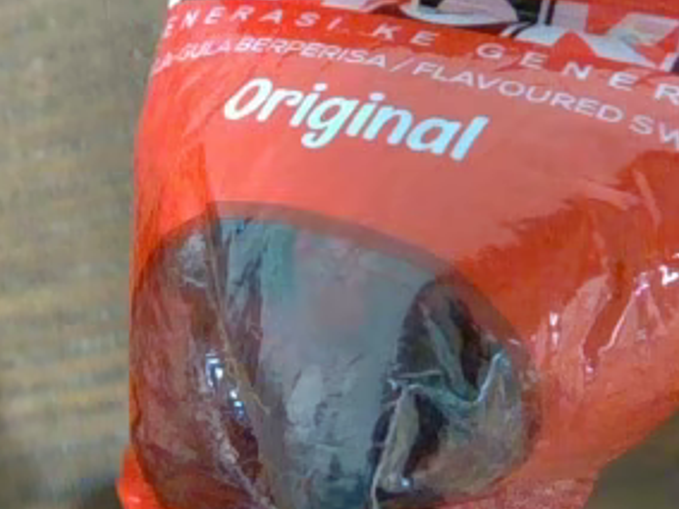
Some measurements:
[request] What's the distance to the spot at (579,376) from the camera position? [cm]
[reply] 8.6 cm, roughly.
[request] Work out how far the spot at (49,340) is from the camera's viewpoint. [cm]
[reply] Looks like 14.2 cm.
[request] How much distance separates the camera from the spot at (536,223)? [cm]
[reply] 8.6 cm, roughly.
